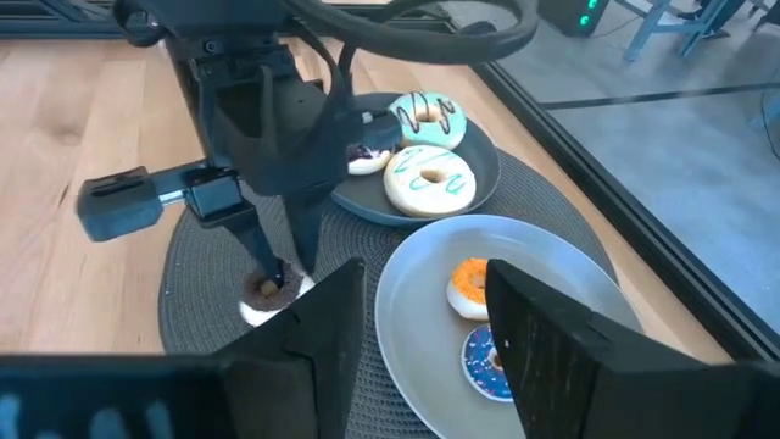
### If I want the fingers aimed exactly at the orange donut at pixel 469,287, how do I shift them without going forward, in m? Number only. Positive means right and up.
(0.045, -0.087)

### if the hand moves 0.077 metres straight ahead, does it still fall short of the light grey plate at pixel 585,261
True or false?
True

### Lateral offset, tool tip to the light grey plate at pixel 585,261, in m? Number only. Positive means right.
0.147

### How should I move, left or right, to get my gripper in line with the dark plate at pixel 482,160?
right

### How deep is the white-green donut at pixel 427,178 relative to the fingertips, in the gripper's pointing direction, in m? Number only.
0.257

### What is the remaining forward travel for the fingers to reach the orange donut at pixel 469,287, in m? Number only.
0.148

### Within 0.02 metres, is the end effector aimed at the white-green donut at pixel 427,178? True or false?
False

